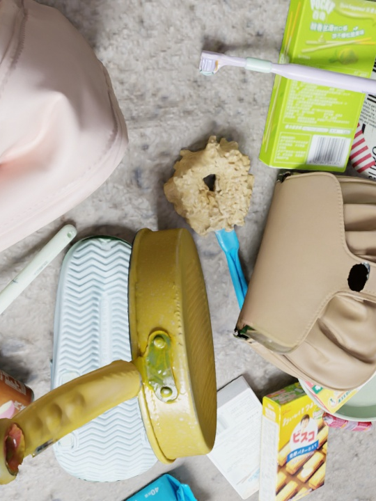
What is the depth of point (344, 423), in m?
0.773
